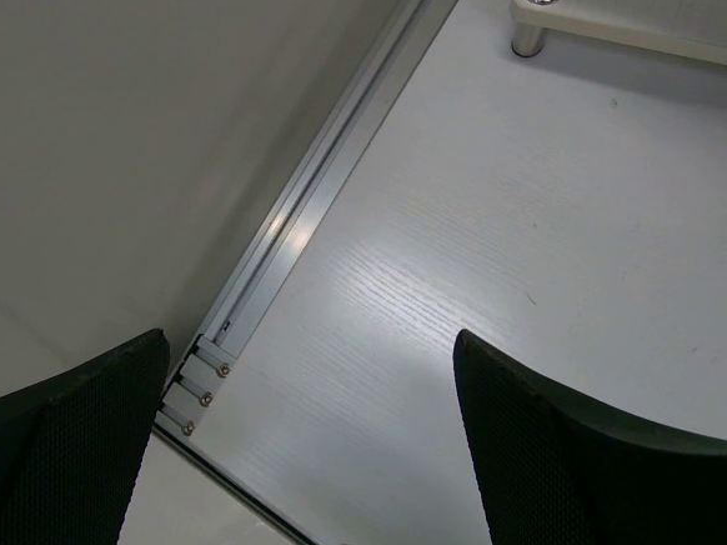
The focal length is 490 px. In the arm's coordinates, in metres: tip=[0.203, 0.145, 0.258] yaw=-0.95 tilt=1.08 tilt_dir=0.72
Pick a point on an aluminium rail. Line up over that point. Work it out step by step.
Aluminium rail: pixel (302, 226)
Going straight down, the gripper lands at: (377, 361)
Gap right in the image ~ -0.064 m
Gap up in the image ~ 0.116 m
Image right, in the arm's axes = (cos(yaw), sin(yaw)) = (cos(-0.95), sin(-0.95)) = (0.582, -0.813)
Image up, in the arm's axes = (-sin(yaw), cos(yaw)) = (0.813, 0.582)
Move = gap right * image right + gap up * image up = -0.064 * (0.582, -0.813) + 0.116 * (0.813, 0.582) = (0.057, 0.120) m
Target = tip + move = (0.203, 0.145) + (0.057, 0.120) = (0.260, 0.265) m
Length of the move = sqrt(0.057**2 + 0.120**2) = 0.133 m
Lined up before moving (within 0.02 m)? 0.133 >= 0.02, so no
